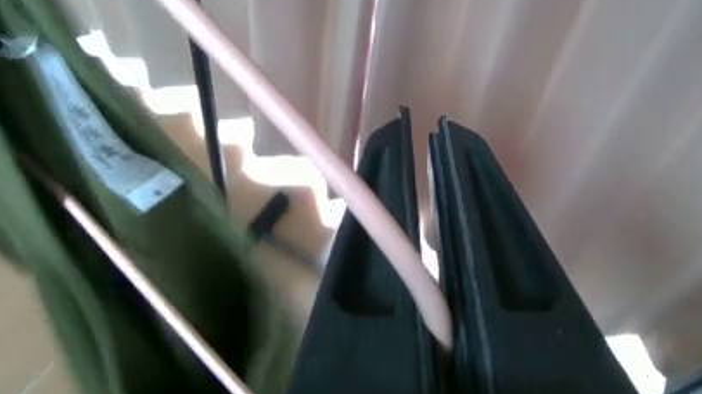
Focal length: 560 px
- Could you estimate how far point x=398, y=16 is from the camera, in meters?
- Estimated at 0.810 m.
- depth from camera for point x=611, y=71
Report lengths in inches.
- It's roughly 29.0 in from the lens.
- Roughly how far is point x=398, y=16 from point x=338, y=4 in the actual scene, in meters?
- My estimate is 0.110 m.
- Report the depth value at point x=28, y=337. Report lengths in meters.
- That's 1.113 m.
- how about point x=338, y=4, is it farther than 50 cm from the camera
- yes
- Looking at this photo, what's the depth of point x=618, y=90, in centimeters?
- It's 75.3 cm away.
